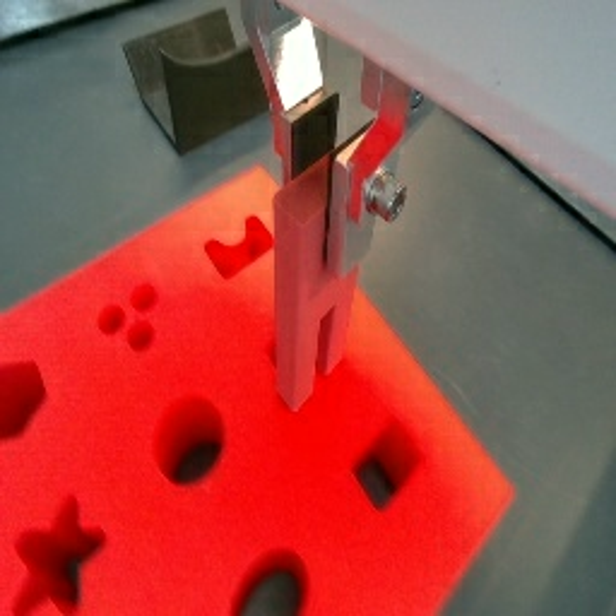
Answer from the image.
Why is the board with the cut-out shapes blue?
The board with the cut-out shapes is actually red, not blue.
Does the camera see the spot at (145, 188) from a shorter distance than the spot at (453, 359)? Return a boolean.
false
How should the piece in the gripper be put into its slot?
Line it up, then lower it gently.
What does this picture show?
A gripper holds a notched, pinkish-red piece upright over a bright red board with holes of various shapes, on a grey surface with a metallic-looking curved block behind.
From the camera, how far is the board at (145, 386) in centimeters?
20.2 centimetres
